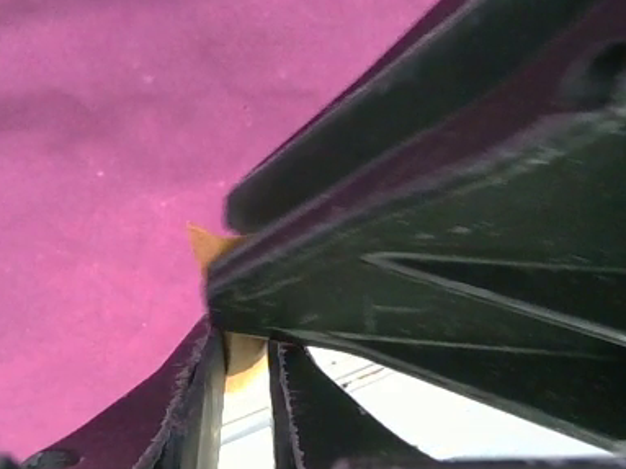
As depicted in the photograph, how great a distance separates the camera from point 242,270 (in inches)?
4.38

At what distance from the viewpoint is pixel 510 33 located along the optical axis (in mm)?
100

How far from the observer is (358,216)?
3.83 inches

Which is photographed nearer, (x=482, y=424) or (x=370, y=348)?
(x=370, y=348)

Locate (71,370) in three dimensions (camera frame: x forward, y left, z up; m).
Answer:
(0.256, 0.098, -0.055)

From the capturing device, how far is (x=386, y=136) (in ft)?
0.38

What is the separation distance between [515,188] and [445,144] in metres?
0.01

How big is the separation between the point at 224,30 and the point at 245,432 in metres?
0.21

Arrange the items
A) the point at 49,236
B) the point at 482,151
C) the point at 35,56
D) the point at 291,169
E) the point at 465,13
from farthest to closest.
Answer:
the point at 49,236, the point at 35,56, the point at 291,169, the point at 465,13, the point at 482,151

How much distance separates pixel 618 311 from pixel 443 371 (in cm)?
3.1

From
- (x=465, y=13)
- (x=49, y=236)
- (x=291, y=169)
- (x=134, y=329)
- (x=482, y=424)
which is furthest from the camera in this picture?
(x=482, y=424)

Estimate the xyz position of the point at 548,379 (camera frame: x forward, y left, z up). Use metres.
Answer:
(0.111, -0.040, -0.025)

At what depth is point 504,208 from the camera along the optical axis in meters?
0.09

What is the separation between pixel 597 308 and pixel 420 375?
0.107 feet

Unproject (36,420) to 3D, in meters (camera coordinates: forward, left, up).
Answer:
(0.259, 0.114, -0.077)

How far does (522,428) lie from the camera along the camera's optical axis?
0.47m

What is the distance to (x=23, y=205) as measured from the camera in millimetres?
212

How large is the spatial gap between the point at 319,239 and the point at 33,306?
0.17 metres

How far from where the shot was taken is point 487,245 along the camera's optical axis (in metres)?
0.10

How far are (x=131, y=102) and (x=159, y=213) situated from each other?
0.05 meters

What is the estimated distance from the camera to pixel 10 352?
0.24 m

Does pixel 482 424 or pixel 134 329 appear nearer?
pixel 134 329

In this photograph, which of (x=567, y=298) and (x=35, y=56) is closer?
(x=567, y=298)
